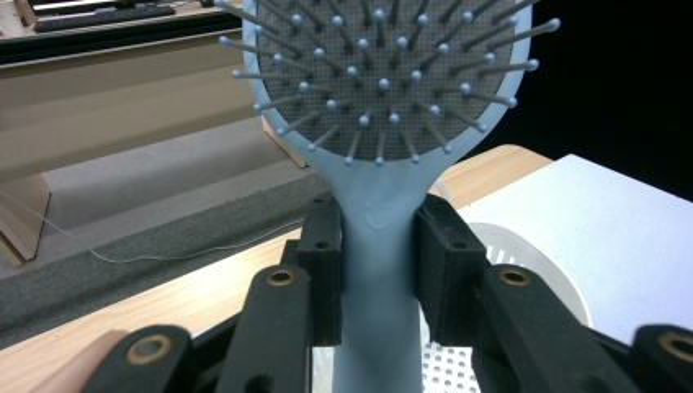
Measured from the camera, the closer of pixel (x=8, y=110) and pixel (x=257, y=54) is pixel (x=257, y=54).
Measured from the camera, the closer of pixel (x=147, y=208) and pixel (x=100, y=256) is pixel (x=100, y=256).
Relative to the camera, pixel (x=136, y=290) sits at a depth of 1.26 m.
From the lens, pixel (x=7, y=248) is about 1.36 m away.
Judging by eye, pixel (x=10, y=267) is 1.39 m from the camera.
Pixel (x=7, y=248) and pixel (x=147, y=208) are 0.50 m apart.
